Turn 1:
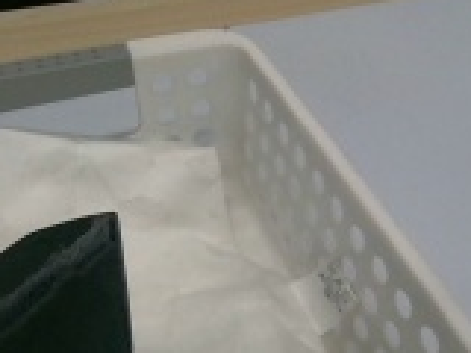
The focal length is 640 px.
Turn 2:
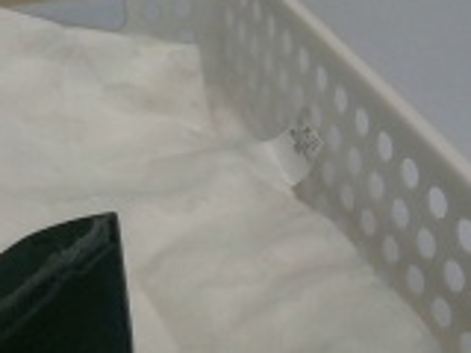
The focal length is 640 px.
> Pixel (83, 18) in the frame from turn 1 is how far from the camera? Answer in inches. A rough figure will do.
Estimated at 18 in.
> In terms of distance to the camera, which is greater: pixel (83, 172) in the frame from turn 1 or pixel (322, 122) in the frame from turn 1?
Probably pixel (322, 122) in the frame from turn 1.
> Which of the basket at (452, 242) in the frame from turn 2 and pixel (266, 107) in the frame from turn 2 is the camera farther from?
That would be pixel (266, 107) in the frame from turn 2.
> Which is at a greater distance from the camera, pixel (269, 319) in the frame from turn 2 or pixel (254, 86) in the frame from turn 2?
Pixel (254, 86) in the frame from turn 2, I'd say.
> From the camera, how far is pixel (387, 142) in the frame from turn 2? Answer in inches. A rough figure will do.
About 7 in from the camera.
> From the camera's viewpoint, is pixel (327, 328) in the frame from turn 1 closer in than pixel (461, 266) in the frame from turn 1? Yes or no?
Yes.
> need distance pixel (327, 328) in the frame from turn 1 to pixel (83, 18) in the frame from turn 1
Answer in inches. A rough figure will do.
It comes to 12 in.
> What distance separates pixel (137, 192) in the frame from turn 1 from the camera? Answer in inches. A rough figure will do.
That's 11 in.
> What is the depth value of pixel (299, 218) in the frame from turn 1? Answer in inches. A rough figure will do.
Roughly 10 in from the viewpoint.
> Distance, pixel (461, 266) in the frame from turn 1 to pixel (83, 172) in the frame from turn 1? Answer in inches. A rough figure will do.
Best guess: 6 in.
